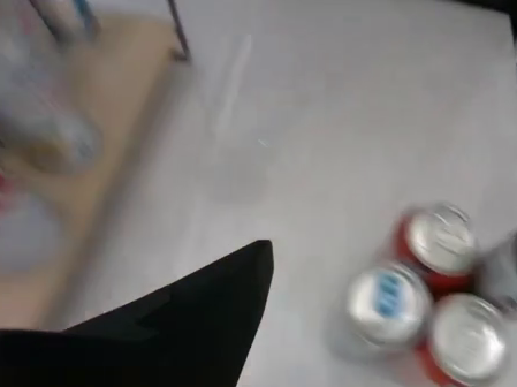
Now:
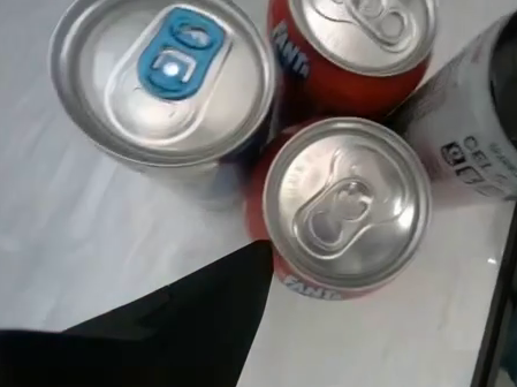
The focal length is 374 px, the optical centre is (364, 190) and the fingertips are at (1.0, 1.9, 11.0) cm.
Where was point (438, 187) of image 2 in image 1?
[506, 315]
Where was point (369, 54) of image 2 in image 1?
[450, 261]
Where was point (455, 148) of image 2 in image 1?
[510, 299]
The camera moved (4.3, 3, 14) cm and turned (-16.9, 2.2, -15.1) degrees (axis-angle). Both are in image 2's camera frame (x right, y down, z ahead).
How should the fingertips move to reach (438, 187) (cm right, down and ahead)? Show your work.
In image 1: (506, 315)
Lens distortion: small
Corrected for the turn = (506, 315) rotated by (16.9, -2.2, 15.1) degrees = (461, 229)
Disparity in y = 229 - 187 = 42 px
Pixels from centre = 229 - 190 = 39 px
Depth = (focal length × move down - pixels from centre × move ahead) / disparity = (374 × 3 - 39 × 14) / 42 = (1122 - 546) / 42 = 576 / 42 = 13.7 cm
Right of the camera = (x - centre x) × depth / focal length = (438 - 364) × 13.7 / 374 = 2.7 cm
Down from the camera = (y - centre y) × depth / focal length = (187 - 190) × 13.7 / 374 = -0.1 cm
From the fingertips = (right, down, depth) - fingertips = (2.7, -0.1, 13.7) - (1.0, 1.9, 11.0) = (1.7, -2.0, 2.7) cm
If I closed now, would that point be between the fingertips? no
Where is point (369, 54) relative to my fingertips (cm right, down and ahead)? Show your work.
In image 1: (450, 261)
Lens distortion: small
Corrected for the turn = (450, 261) rotated by (16.9, -2.2, 15.1) degrees = (427, 168)
Disparity in y = 168 - 54 = 114 px
Pixels from centre = 168 - 190 = -22 px
Depth = (focal length × move down - pixels from centre × move ahead) / disparity = (374 × 3 - (-22) × 14) / 114 = (1122 - (-308)) / 114 = 1430 / 114 = 12.5 cm
Right of the camera = (x - centre x) × depth / focal length = (369 - 364) × 12.5 / 374 = 0.2 cm
Down from the camera = (y - centre y) × depth / focal length = (54 - 190) × 12.5 / 374 = -4.5 cm
From the fingertips = (right, down, depth) - fingertips = (0.2, -4.5, 12.5) - (1.0, 1.9, 11.0) = (-0.8, -6.4, 1.5) cm
If I closed now, would that point be between the fingertips? no
